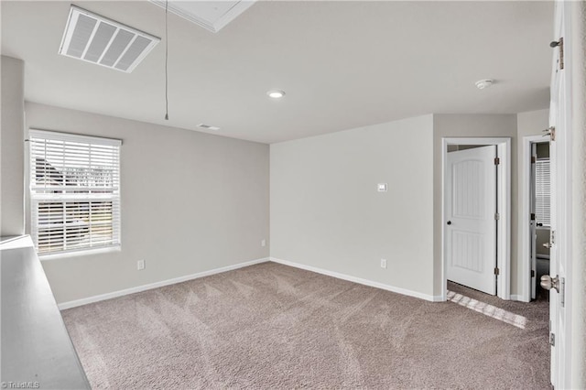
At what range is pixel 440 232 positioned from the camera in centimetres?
359

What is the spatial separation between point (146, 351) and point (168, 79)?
242cm

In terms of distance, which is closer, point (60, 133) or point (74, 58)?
point (74, 58)

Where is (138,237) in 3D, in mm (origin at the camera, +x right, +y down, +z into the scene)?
(-2180, 602, 3953)

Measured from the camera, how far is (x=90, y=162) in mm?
3578

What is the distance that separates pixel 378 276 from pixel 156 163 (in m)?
3.68

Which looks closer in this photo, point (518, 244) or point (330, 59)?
point (330, 59)

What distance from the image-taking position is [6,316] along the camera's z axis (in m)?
0.68

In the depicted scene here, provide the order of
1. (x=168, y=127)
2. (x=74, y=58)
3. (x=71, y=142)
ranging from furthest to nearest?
(x=168, y=127)
(x=71, y=142)
(x=74, y=58)

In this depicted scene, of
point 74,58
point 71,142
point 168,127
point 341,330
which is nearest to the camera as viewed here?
point 74,58

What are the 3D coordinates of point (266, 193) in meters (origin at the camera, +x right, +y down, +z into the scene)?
(-0.53, -0.03, 5.72)

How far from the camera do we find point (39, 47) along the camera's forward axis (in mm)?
1944

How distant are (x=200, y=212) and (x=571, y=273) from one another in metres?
4.53

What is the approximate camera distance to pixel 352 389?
1.99 metres

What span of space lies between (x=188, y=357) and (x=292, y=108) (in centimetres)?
276

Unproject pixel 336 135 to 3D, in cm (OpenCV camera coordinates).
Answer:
(72, -98, 465)

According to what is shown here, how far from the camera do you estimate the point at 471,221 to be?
159 inches

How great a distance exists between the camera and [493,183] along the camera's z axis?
3.74m

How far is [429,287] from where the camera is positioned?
11.8 feet

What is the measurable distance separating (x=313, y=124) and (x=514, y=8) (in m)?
2.78

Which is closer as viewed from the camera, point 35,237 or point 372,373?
point 372,373

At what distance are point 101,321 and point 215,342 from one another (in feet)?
4.63

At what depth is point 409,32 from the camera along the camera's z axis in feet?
5.78
